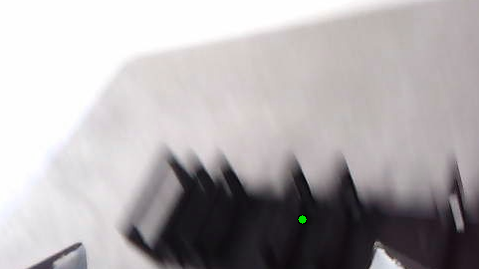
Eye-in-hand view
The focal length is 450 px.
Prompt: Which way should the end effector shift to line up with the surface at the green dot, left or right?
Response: Right

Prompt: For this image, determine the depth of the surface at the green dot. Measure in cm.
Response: Approx. 47.4 cm

